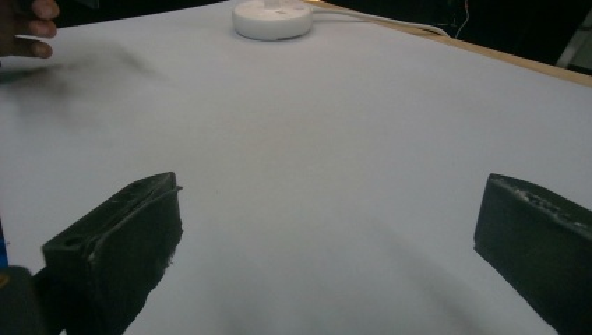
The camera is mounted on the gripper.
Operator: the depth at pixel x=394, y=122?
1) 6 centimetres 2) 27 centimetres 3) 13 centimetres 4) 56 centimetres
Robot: 2
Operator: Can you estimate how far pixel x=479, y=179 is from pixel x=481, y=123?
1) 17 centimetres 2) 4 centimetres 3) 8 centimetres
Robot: 3
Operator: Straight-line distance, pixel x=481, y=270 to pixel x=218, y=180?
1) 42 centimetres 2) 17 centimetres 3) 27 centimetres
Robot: 2
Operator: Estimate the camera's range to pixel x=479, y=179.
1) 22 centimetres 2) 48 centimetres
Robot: 1
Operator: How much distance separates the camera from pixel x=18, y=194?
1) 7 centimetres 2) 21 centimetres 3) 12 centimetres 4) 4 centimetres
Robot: 2
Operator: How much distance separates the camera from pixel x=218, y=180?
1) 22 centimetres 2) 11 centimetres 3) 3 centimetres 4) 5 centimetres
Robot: 1
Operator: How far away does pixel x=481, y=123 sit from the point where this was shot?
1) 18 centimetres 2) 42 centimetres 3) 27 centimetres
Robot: 3
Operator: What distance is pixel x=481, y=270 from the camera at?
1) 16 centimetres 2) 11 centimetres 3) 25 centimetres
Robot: 1
